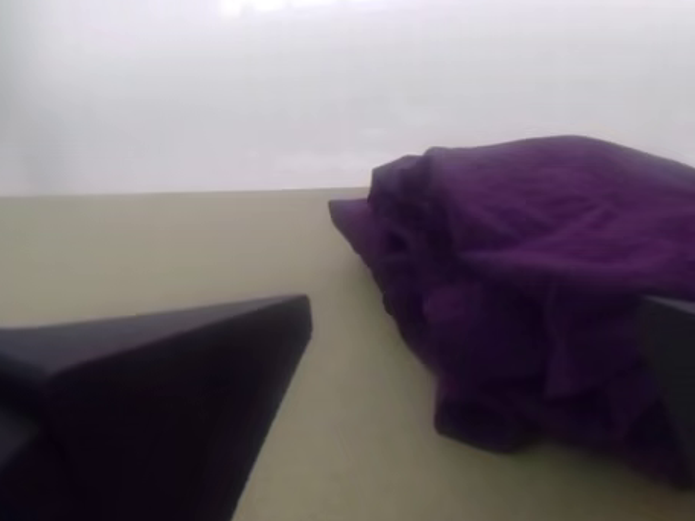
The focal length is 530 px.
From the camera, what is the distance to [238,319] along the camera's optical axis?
8.4 cm

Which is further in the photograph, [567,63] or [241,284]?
[567,63]

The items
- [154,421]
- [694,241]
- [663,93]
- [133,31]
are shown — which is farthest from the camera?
[133,31]

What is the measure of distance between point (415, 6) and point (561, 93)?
0.213 m

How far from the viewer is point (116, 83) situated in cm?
71.3

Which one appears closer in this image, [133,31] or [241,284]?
[241,284]

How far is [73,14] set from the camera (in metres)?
0.679

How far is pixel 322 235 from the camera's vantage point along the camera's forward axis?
1.578 feet

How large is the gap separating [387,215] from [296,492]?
199 millimetres

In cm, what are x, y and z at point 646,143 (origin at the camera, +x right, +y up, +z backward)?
(38.6, 14.6, -58.8)

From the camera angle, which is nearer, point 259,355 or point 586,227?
point 259,355

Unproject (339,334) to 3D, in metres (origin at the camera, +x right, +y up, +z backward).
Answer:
(-0.007, -0.048, -0.344)

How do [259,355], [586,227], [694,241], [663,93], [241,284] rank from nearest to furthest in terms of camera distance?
1. [259,355]
2. [694,241]
3. [586,227]
4. [241,284]
5. [663,93]

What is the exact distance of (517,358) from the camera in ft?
0.722

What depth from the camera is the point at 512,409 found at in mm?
228

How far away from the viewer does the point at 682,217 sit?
0.755ft

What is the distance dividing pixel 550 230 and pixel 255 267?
259 mm

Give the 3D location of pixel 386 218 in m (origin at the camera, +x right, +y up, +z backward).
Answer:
(0.027, 0.029, -0.362)

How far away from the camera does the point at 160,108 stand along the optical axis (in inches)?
28.13

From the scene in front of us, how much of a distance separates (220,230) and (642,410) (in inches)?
17.06

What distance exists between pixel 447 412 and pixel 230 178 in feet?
1.849

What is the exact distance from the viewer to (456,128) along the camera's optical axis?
634mm

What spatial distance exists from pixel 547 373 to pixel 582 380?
38 millimetres
